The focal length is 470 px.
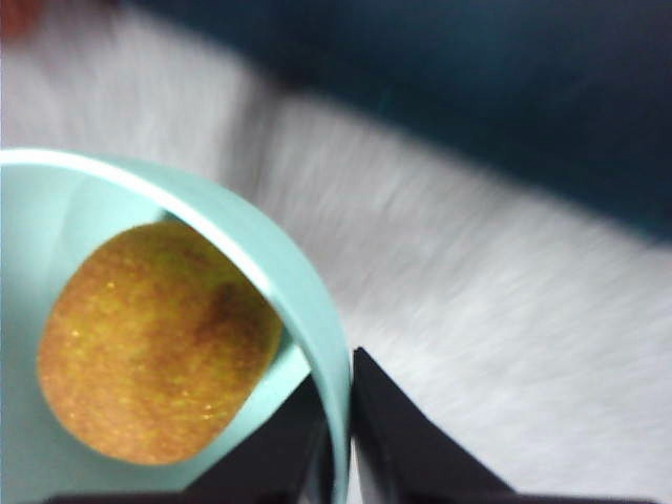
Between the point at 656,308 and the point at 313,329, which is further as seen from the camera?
the point at 656,308

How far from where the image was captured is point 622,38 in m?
0.165

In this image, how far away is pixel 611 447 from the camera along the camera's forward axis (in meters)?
0.206

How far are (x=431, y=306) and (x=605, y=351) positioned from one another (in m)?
0.073

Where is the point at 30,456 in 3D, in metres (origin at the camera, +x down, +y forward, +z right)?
(0.059, 0.135, -0.090)

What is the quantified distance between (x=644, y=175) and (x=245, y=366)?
0.157 m

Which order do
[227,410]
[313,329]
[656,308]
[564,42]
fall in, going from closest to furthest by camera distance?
1. [313,329]
2. [227,410]
3. [564,42]
4. [656,308]

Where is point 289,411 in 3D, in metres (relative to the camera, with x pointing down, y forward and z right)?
(0.030, 0.089, -0.010)

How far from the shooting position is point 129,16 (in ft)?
0.639

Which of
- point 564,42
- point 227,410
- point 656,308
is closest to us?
point 227,410

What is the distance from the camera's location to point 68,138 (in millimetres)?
213

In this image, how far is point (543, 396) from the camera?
20.6cm

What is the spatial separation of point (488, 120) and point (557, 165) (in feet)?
0.101

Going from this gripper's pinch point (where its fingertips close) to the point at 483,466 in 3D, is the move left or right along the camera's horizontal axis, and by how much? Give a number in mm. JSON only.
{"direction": "right", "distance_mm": 20}

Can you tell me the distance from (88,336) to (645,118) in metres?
0.190

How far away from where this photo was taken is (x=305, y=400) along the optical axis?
93 mm

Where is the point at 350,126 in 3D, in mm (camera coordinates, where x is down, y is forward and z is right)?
(-50, 191, 2)

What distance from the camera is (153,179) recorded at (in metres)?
0.087

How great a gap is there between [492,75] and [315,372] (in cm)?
13.9

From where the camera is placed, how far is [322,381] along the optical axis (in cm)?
8.6

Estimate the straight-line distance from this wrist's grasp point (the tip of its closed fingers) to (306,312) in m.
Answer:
0.036

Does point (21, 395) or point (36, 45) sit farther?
point (36, 45)

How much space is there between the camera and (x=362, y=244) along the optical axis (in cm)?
20.3

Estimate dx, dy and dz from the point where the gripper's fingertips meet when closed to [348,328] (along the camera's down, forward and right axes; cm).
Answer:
(0.5, 9.0, 0.1)

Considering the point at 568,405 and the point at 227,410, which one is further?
the point at 568,405

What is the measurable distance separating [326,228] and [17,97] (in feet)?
0.495

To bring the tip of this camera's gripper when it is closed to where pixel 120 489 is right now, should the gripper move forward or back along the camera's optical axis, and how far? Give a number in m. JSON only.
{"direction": "forward", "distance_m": 0.018}
